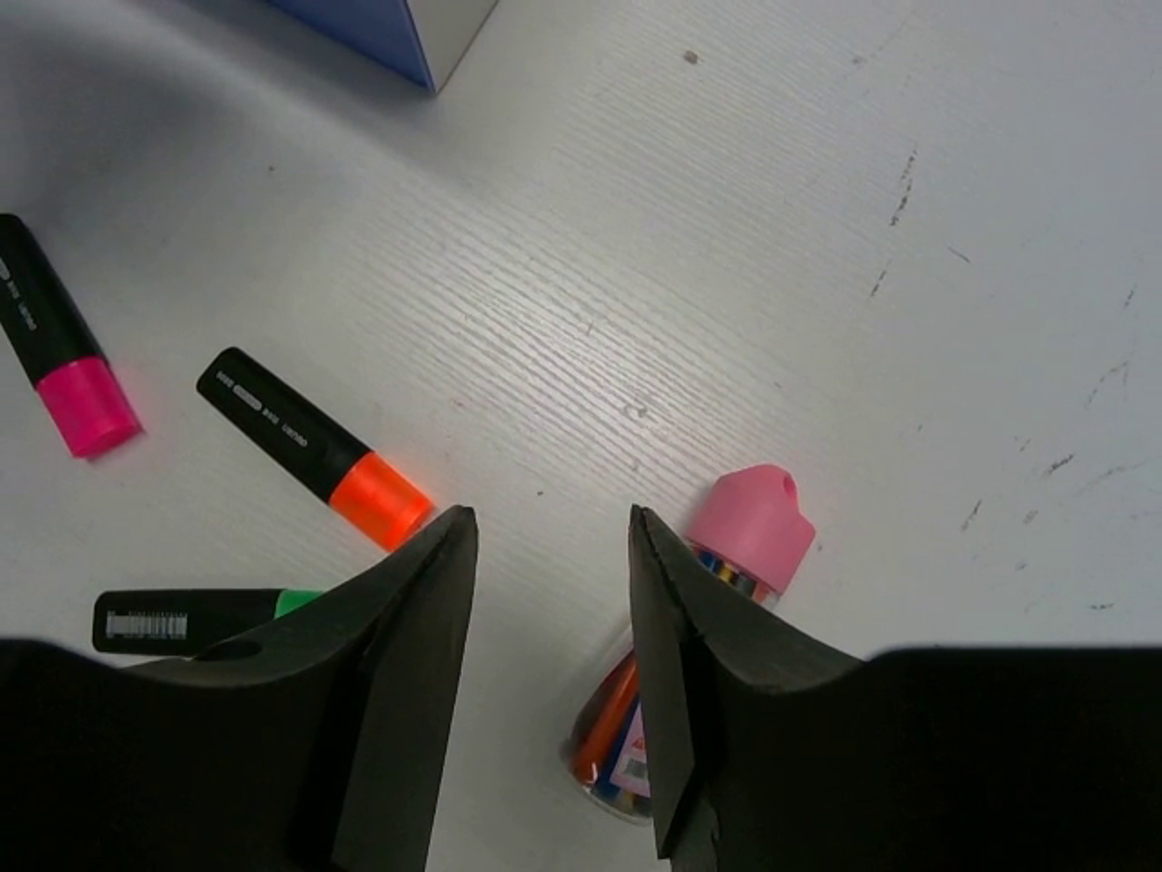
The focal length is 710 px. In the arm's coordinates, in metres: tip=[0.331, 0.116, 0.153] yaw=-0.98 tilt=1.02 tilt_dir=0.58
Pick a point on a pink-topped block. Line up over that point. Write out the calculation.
Pink-topped block: pixel (745, 527)
Spot straight below the gripper: (560, 532)
Offset right in the image: about 0.065 m
Offset up in the image: about 0.002 m
Image right, in the arm's axes = (cos(yaw), sin(yaw)) = (cos(-0.98), sin(-0.98)) = (0.557, -0.830)
Image up, in the arm's axes = (-sin(yaw), cos(yaw)) = (0.830, 0.557)
Move = offset right * image right + offset up * image up = 0.065 * (0.557, -0.830) + 0.002 * (0.830, 0.557) = (0.038, -0.053) m
New position = tip + move = (0.331, 0.116) + (0.038, -0.053) = (0.369, 0.063) m
Distance to move = sqrt(0.038^2 + (-0.053)^2) = 0.065 m
Lined up before moving (within 0.02 m)? 0.065 >= 0.02, so no
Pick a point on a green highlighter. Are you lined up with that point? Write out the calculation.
Green highlighter: pixel (200, 618)
Spot straight below the gripper: (560, 532)
Offset right in the image: about -0.138 m
Offset up in the image: about -0.034 m
Image right, in the arm's axes = (cos(yaw), sin(yaw)) = (cos(-0.98), sin(-0.98)) = (0.557, -0.830)
Image up, in the arm's axes = (-sin(yaw), cos(yaw)) = (0.830, 0.557)
Move = offset right * image right + offset up * image up = -0.138 * (0.557, -0.830) + (-0.034) * (0.830, 0.557) = (-0.105, 0.096) m
New position = tip + move = (0.331, 0.116) + (-0.105, 0.096) = (0.226, 0.212) m
Distance to move = sqrt((-0.105)^2 + 0.096^2) = 0.142 m
Lined up (within 0.02 m)? 0.142 >= 0.02, so no
